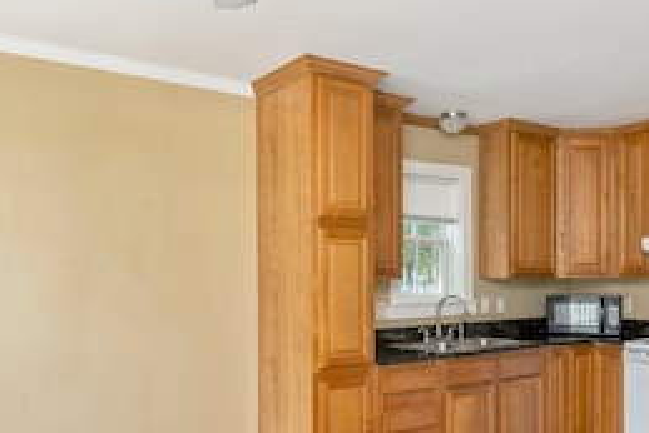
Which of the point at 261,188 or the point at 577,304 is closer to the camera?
the point at 261,188

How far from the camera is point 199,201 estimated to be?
12.7 ft

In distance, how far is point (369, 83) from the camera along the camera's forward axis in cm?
380

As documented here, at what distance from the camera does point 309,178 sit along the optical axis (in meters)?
3.60

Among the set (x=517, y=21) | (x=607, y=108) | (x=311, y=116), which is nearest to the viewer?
(x=517, y=21)

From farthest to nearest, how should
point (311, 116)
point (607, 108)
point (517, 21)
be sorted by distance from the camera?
point (607, 108) → point (311, 116) → point (517, 21)

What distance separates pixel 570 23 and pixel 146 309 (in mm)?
2499

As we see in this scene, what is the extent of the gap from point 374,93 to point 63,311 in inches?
80.5

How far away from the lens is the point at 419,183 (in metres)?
4.86

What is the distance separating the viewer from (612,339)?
4995 millimetres

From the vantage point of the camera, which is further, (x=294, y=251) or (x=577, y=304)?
(x=577, y=304)

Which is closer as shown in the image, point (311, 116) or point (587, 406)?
point (311, 116)

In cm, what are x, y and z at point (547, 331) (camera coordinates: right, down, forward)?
(176, 91, 531)

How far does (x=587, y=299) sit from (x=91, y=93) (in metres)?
3.80

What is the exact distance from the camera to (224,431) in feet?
12.8

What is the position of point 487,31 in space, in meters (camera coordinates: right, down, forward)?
(0.75, -0.84, 3.16)

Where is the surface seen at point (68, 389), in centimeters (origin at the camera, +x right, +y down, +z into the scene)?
(-123, 85, 346)

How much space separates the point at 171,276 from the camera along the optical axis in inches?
149

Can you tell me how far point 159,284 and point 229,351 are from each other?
0.56 meters

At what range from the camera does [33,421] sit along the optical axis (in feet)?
11.1

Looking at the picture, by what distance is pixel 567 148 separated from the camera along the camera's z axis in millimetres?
5114

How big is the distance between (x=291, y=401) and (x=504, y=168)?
2309 mm

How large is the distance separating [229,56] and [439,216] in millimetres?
2026
